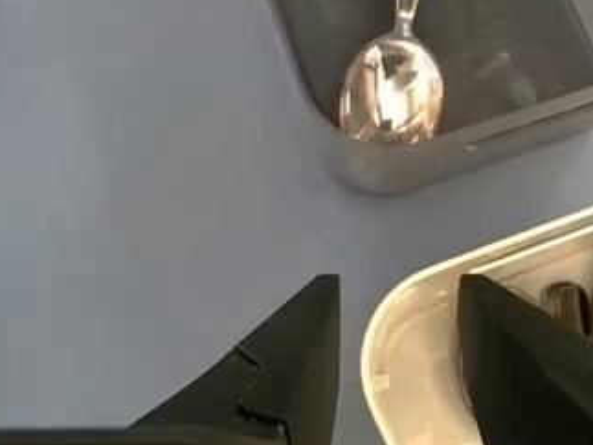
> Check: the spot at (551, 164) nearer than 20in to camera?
yes
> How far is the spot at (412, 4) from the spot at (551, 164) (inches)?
I get 3.4in.
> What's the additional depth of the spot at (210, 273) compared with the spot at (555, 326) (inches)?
5.9in farther.
